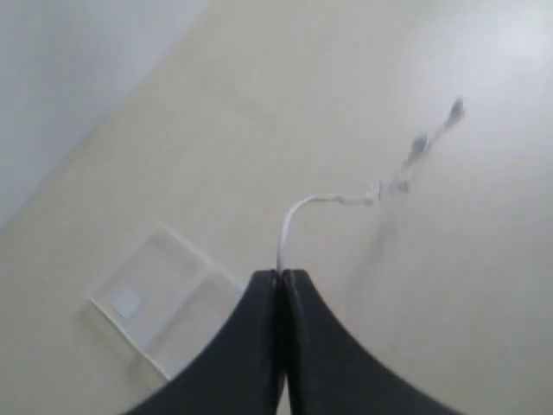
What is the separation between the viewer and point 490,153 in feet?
1.624

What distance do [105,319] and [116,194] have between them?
0.166m

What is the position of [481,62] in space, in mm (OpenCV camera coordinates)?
(278, -169, 579)

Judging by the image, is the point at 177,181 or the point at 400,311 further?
the point at 177,181

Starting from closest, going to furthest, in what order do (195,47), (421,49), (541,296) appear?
1. (541,296)
2. (421,49)
3. (195,47)

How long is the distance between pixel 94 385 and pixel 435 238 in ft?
1.221

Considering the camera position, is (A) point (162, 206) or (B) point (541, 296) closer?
(B) point (541, 296)

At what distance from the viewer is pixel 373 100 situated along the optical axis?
0.572m

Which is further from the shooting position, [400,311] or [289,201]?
[289,201]

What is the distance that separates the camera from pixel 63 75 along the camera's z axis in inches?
21.59

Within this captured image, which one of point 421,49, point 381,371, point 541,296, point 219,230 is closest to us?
point 381,371

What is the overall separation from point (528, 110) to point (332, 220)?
0.915 ft

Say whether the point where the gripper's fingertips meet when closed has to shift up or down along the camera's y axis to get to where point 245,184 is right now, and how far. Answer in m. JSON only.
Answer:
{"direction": "up", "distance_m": 0.036}

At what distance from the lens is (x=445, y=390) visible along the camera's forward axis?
0.367 metres

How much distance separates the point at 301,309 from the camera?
0.301 feet

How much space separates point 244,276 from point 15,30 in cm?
37.3

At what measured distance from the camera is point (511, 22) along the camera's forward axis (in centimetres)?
61.4

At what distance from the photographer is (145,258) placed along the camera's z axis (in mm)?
491

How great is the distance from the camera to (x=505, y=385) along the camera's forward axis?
0.362 m

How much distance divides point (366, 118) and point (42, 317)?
0.449 meters

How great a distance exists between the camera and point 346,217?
0.478 metres

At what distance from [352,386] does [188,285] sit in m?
0.418

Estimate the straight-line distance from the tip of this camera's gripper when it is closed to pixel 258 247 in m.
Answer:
0.357

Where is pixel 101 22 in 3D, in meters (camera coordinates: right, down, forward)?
(-0.231, -0.220, 0.570)

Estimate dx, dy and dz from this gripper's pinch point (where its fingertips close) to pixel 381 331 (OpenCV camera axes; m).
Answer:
(0.098, 0.103, 0.283)

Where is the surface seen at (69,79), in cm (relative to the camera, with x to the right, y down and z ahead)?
(-26.7, -14.1, 55.8)

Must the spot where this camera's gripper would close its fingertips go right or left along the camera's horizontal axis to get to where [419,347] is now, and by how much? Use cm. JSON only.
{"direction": "right", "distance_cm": 13.0}
